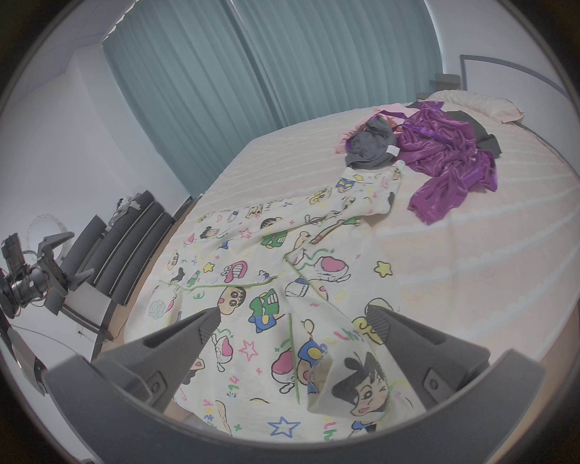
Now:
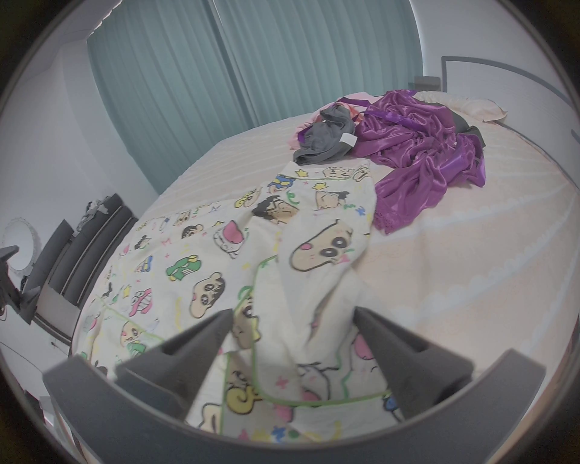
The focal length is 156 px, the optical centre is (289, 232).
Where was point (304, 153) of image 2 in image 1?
[356, 160]
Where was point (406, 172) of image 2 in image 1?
[439, 180]
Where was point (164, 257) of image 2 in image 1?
[247, 243]
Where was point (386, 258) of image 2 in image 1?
[429, 239]
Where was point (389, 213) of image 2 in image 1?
[430, 211]
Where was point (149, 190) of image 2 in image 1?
[179, 187]
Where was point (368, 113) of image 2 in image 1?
[405, 127]
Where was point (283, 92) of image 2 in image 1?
[310, 92]
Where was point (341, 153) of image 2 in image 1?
[386, 161]
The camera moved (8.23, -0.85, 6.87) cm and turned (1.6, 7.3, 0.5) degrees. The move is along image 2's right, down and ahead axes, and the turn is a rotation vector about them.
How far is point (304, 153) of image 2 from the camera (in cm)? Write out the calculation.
Match in image 1: (356, 160)
Lens distortion: too large to triangulate
Estimated depth ≈ 27.9 cm
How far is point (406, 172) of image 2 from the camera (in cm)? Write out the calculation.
Match in image 1: (439, 180)
Lens distortion: too large to triangulate
Estimated depth ≈ 17.0 cm
